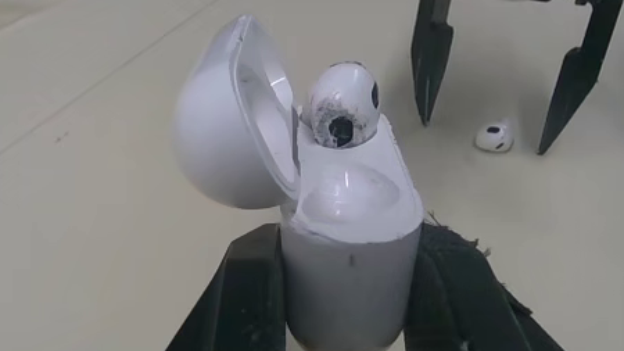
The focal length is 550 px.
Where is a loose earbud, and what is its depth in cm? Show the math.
Pixel: (492, 136)
Edges: (474, 138), (512, 138)
Size in pixels = 512 - 474 = 38 px
True size: about 1.8 cm
Distance = focal length * true size / size in pixels = 550 * 1.8 / 38 = 26.1 cm
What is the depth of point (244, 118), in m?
0.073
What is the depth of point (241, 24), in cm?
8.7
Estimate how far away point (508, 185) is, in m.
0.250
